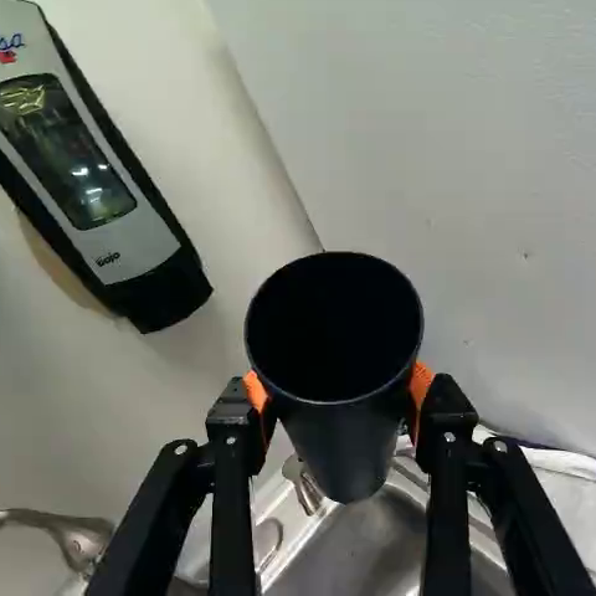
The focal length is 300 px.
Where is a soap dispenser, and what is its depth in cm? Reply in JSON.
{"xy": [80, 160], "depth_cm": 25.0}
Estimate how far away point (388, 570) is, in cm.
33.4
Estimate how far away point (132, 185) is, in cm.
27.7
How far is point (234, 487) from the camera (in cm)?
10.4
